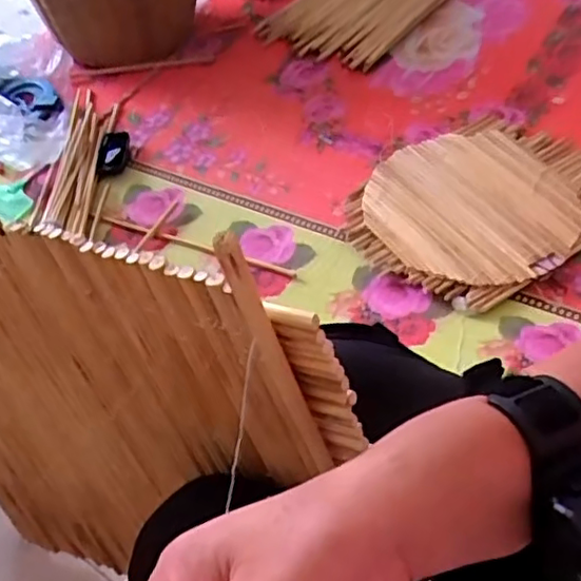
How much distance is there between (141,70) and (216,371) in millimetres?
1072

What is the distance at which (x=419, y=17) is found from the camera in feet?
4.128

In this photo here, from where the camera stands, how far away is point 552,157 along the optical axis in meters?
1.055

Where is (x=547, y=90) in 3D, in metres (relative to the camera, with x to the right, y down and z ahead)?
(0.452, -0.352, 1.162)

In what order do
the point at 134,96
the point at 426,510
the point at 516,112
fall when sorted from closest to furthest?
the point at 426,510 → the point at 516,112 → the point at 134,96

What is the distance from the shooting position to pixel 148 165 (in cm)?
115.2

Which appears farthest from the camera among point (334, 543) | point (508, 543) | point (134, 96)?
point (134, 96)

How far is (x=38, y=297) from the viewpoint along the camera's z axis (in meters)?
0.421

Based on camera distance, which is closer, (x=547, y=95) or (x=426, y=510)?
(x=426, y=510)

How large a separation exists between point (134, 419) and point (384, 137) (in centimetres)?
80.9

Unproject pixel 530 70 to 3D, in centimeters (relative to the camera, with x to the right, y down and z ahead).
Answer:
(43.1, -39.5, 118.7)

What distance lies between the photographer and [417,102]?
3.855ft

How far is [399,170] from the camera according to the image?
104.0 centimetres

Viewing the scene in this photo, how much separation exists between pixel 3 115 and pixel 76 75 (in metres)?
0.195

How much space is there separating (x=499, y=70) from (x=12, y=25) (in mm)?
1088

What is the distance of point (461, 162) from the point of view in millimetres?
1036

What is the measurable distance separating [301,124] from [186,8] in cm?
40.8

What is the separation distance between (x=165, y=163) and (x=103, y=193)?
0.120 m

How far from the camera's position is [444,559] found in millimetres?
260

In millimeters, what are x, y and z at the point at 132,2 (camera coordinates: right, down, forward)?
(-292, -531, 1225)

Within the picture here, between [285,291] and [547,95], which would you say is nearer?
[285,291]

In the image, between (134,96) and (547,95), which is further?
(134,96)

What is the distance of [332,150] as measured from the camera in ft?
3.719
